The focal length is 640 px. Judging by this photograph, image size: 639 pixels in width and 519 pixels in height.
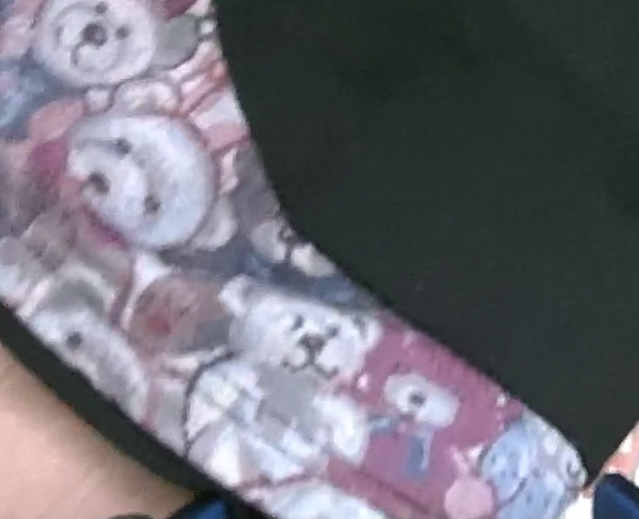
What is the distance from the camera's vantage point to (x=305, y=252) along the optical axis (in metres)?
0.162

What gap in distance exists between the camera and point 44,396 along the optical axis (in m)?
0.133

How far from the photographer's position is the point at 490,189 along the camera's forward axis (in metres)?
0.193

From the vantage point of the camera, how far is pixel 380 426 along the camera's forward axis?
144mm

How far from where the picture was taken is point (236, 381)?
138 mm

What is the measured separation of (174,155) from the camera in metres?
0.153

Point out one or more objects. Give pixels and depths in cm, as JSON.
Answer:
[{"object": "shorts", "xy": [515, 117], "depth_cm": 21.1}, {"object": "bear-print panel", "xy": [129, 160], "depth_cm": 14.8}]

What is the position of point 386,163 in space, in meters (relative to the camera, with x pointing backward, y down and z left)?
(-0.181, -0.027, -0.018)

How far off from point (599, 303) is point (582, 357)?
0.078 ft

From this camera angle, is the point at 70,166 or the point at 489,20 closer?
the point at 70,166

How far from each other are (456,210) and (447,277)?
0.075 feet

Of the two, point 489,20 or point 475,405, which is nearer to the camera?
point 475,405

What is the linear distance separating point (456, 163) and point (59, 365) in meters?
0.125

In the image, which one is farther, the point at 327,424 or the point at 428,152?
the point at 428,152

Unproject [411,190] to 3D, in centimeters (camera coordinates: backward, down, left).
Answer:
(-18.1, -2.0, -2.5)

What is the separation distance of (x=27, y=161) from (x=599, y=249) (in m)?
0.176

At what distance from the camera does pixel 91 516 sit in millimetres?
130

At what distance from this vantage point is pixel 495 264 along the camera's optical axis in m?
0.182
